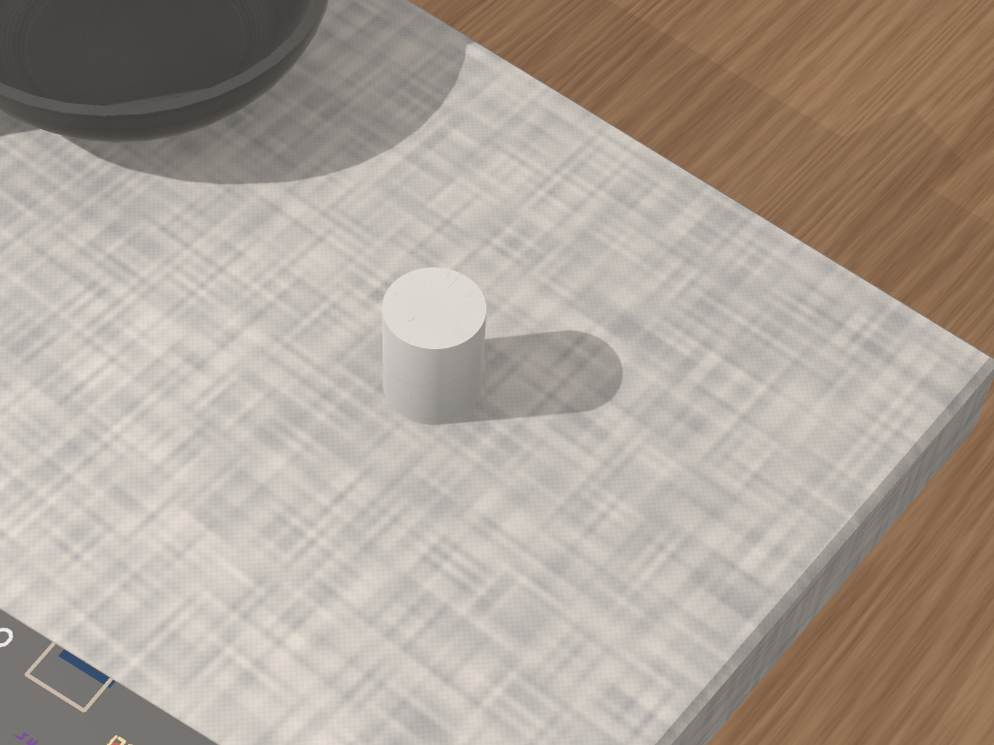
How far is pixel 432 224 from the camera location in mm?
467

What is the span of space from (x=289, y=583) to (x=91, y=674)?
43mm

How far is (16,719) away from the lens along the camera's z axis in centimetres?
38.8

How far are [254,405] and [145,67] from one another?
10.2 cm

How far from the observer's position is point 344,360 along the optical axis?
1.453ft

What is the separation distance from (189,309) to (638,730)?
138 millimetres

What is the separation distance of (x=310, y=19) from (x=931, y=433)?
167mm

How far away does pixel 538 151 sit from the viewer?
1.581 feet

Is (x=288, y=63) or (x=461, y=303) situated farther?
(x=288, y=63)

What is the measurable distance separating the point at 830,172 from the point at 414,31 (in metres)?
1.203

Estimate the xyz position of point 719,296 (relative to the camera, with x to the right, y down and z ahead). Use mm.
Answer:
(50, -17, 458)

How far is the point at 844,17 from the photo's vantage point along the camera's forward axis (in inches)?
70.00

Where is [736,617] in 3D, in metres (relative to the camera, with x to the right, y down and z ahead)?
(0.048, 0.049, 0.408)

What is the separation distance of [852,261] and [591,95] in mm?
267

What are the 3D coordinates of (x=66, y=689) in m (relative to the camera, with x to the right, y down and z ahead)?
(-0.083, 0.061, 0.392)

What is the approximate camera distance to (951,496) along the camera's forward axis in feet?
4.864

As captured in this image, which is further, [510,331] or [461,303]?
[510,331]

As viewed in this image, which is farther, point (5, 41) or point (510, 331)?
point (5, 41)

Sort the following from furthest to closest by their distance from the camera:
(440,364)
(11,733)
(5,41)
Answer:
(5,41) > (440,364) > (11,733)

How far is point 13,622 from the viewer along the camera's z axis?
0.401 meters

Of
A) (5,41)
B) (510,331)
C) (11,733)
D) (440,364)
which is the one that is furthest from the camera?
(5,41)

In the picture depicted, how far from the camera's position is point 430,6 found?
176.7 cm

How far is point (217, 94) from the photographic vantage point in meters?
0.449
